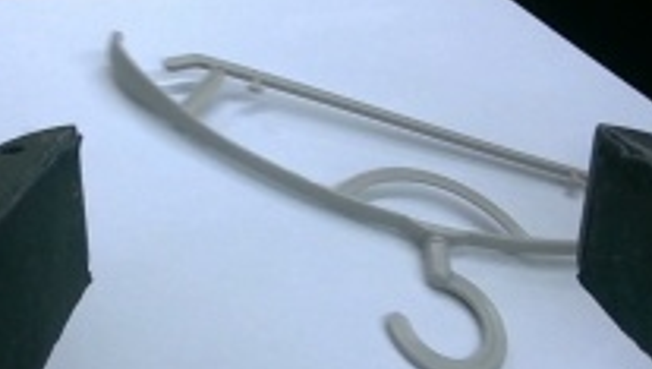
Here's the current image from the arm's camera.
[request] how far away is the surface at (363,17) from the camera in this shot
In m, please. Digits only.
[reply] 0.579
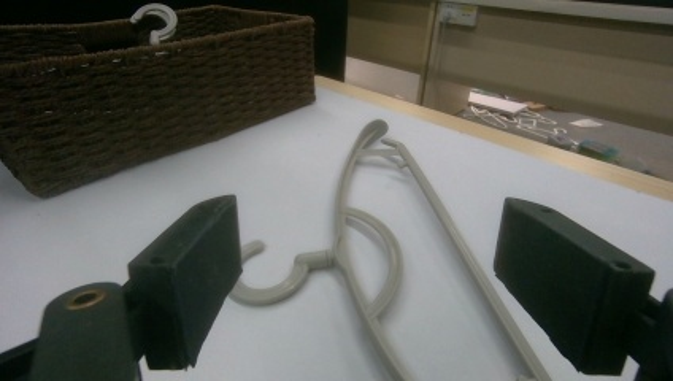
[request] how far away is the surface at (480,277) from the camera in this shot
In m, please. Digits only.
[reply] 0.249
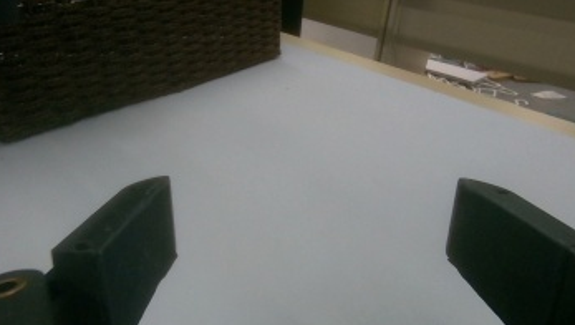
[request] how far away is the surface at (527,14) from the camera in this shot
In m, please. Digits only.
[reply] 1.369
